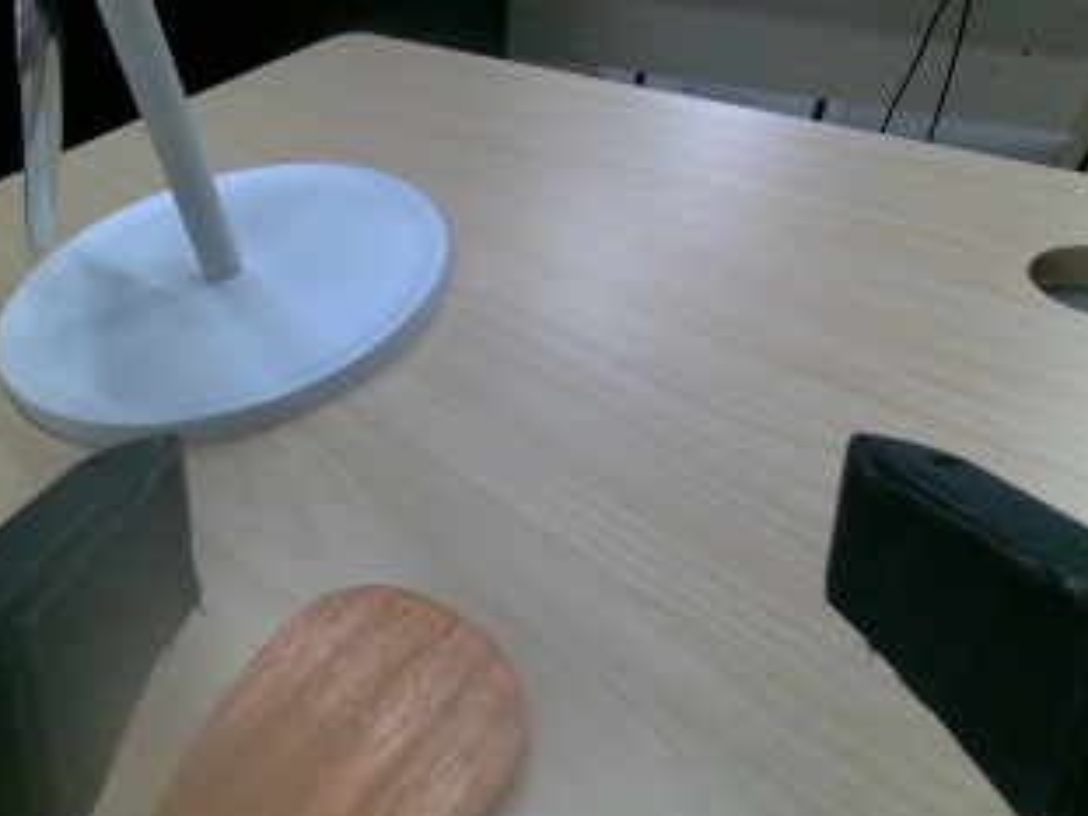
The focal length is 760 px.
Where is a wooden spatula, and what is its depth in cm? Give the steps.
Pixel: (365, 733)
Opposite edges: (215, 712), (523, 712)
Apparent span = 523 - 215 = 308 px
Real span: about 8.0 cm
Distance = focal length * real span / apparent span = 760 * 8.0 / 308 = 19.7 cm
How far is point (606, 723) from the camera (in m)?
0.19
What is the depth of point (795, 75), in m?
1.33
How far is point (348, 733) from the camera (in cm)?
18.9
